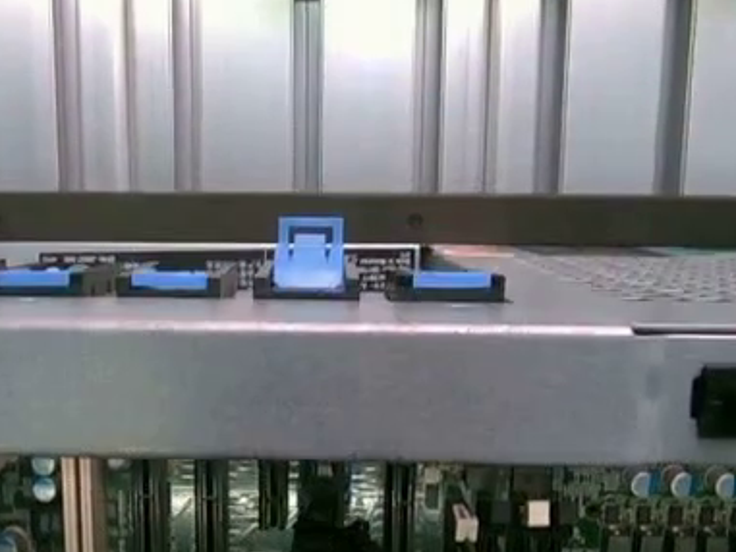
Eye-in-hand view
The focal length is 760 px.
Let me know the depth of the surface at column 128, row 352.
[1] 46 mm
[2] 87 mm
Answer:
[2]
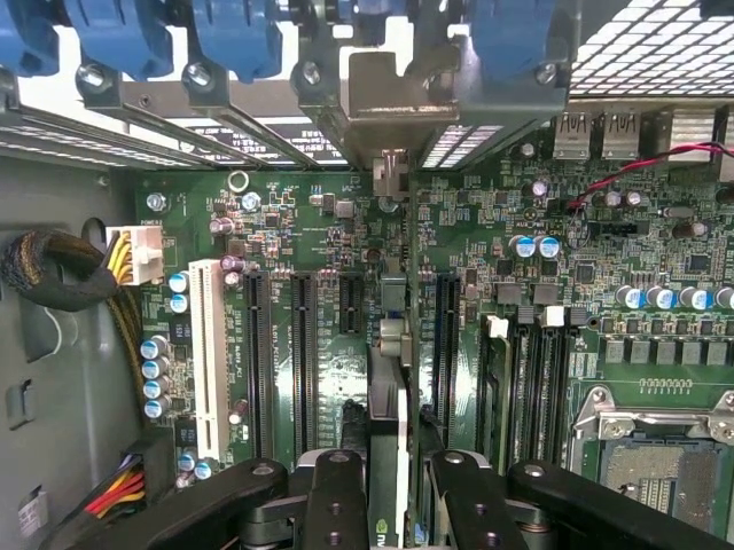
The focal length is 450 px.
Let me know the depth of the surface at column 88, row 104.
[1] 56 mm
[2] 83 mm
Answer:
[2]
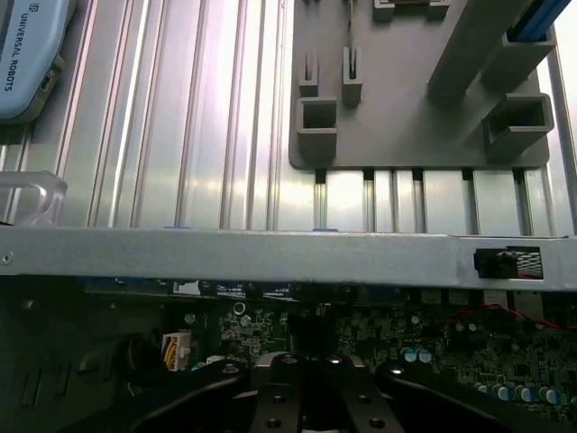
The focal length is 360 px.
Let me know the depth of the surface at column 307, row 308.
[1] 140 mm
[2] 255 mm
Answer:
[2]
